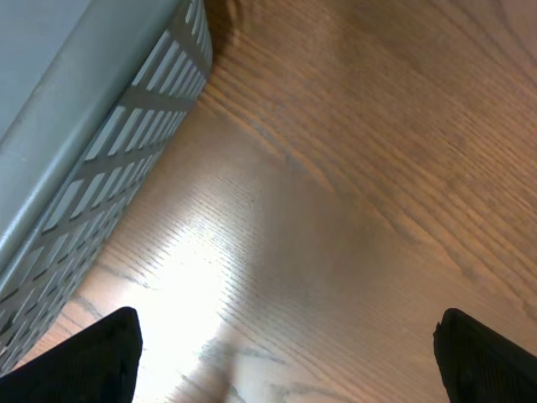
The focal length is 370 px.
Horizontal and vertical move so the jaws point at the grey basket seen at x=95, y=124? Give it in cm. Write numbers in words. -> left: six centimetres, up: four centimetres
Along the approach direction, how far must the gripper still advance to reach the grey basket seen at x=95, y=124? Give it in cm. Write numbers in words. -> four centimetres
